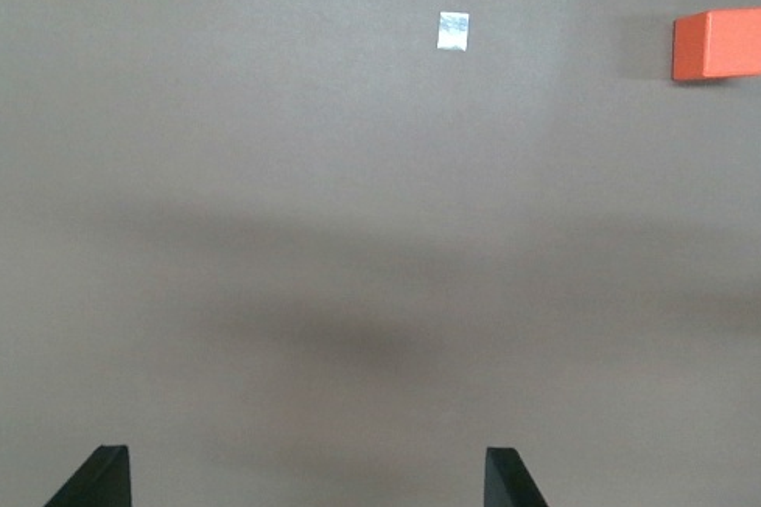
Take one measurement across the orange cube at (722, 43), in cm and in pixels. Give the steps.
True size ≈ 5.0 cm
Opposite edges: (720, 9), (724, 76)
Size in the image = √((724 - 720)² + (76 - 9)²) = 67 px
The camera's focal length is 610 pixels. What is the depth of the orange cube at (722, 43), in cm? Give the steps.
Depth = focal length · true size / size in the image = 610 · 5.0 / 67 = 45.5 cm
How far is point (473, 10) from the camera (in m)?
0.50
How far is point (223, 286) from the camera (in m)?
0.55
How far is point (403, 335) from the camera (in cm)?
55.2
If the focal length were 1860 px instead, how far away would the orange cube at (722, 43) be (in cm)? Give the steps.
Depth = focal length · true size / size in the image = 1860 · 5.0 / 67 = 138.8 cm
